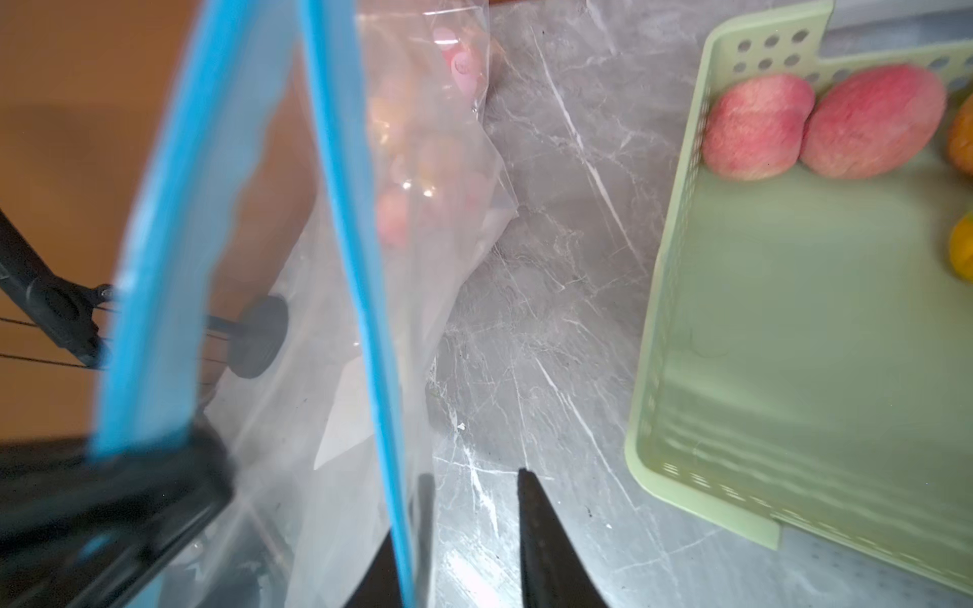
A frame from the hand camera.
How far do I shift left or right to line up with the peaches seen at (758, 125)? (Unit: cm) About 19.0 cm to the right.
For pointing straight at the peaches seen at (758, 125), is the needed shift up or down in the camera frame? Up in the wrist-cam view.
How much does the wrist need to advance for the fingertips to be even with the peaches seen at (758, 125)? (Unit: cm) Around 19.4 cm forward.
